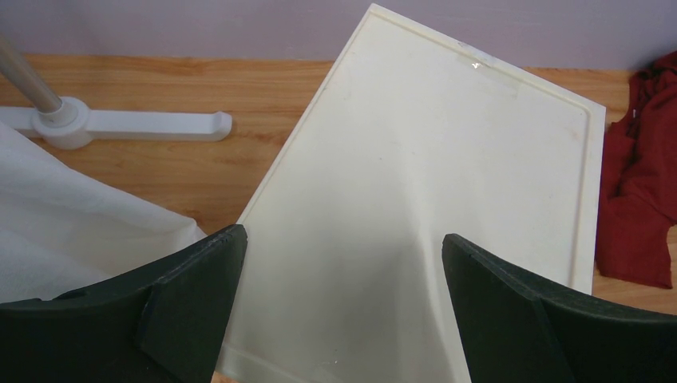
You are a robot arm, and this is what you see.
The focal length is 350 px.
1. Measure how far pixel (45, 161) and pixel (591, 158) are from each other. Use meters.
0.257 meters
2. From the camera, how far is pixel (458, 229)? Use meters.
0.170 meters
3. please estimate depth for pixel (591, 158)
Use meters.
0.203 meters
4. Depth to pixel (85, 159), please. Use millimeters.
398 millimeters
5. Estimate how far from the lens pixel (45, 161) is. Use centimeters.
10.0 centimeters
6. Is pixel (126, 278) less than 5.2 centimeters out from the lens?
nope
